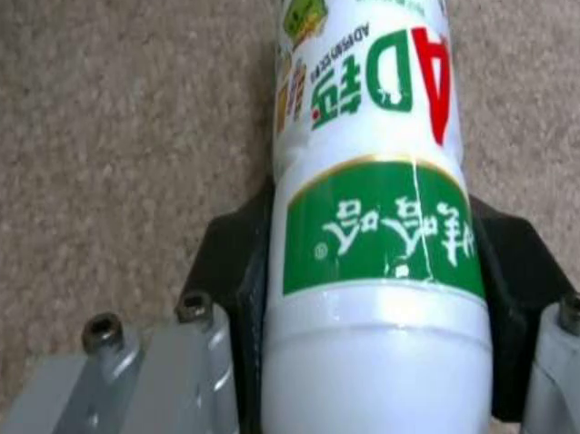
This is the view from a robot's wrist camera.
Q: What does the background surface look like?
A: Speckled brown, like carpet or stone
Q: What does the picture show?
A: A robot gripper with black fingers holds a white bottle with a green label and Chinese writing, above a speckled brown surface.
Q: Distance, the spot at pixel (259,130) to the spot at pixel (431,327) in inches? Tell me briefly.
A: roughly 3.4 in
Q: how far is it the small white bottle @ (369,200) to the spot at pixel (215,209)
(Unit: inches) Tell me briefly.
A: Roughly 2.4 in in a straight line.
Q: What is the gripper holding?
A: A white plastic drink bottle
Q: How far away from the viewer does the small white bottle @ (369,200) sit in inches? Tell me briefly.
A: Depth: 3.4 in.
